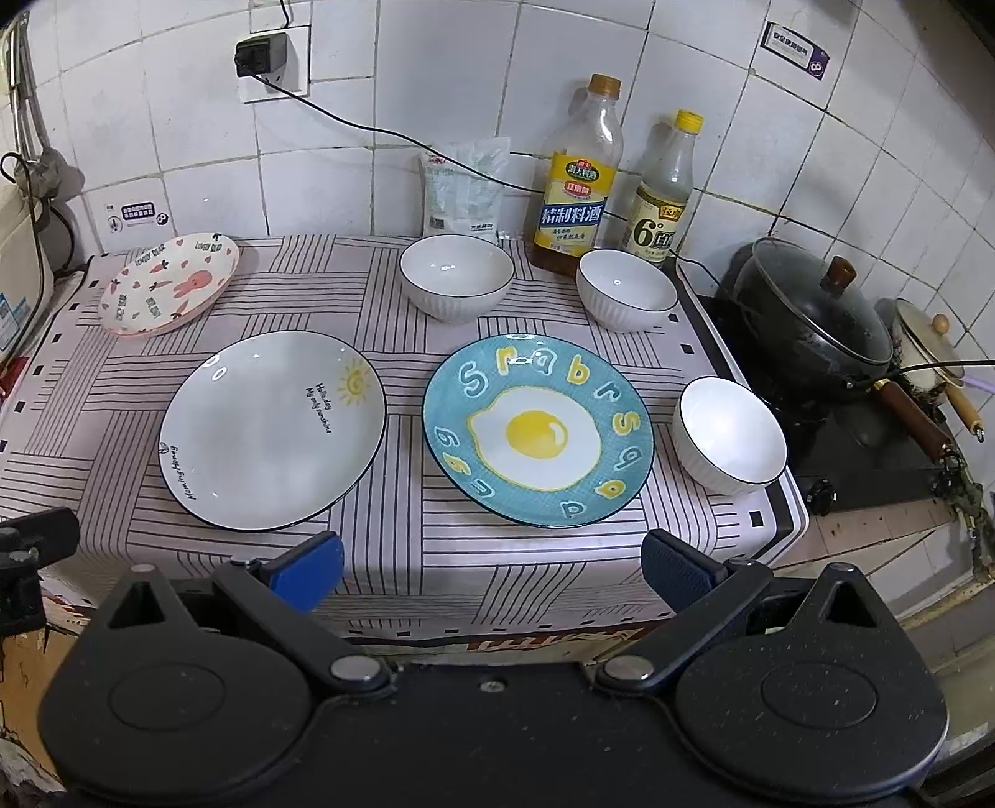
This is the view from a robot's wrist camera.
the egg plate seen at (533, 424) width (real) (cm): 20
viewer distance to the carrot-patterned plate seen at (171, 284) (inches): 18
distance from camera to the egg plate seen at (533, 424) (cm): 41
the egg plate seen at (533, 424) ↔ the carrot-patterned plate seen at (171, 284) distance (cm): 49
